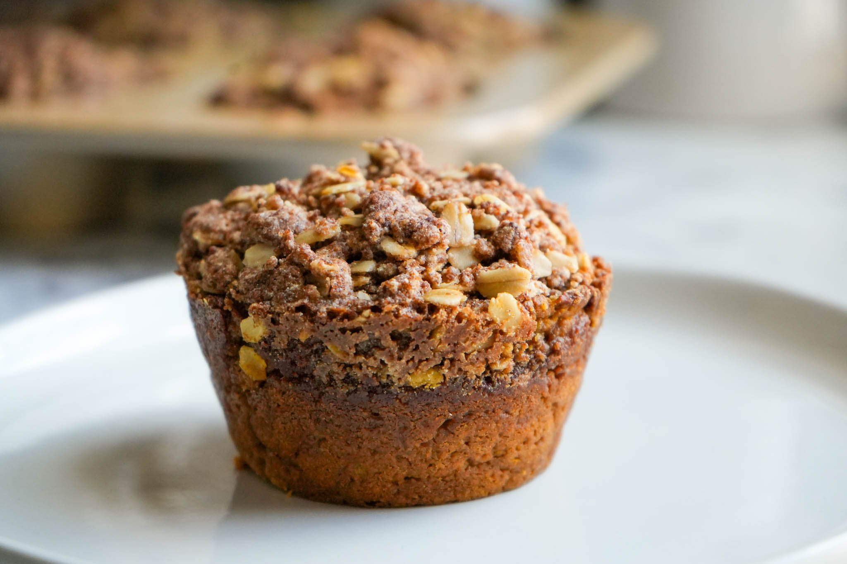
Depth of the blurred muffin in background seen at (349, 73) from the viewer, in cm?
47.2 cm
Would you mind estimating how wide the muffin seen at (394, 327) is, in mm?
67 mm
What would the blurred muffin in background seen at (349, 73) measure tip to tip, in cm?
8.0 cm
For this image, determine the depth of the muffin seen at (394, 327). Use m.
0.241 m
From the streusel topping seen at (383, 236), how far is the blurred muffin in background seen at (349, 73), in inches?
9.1 in
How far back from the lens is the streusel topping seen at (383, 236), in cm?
25.0 cm
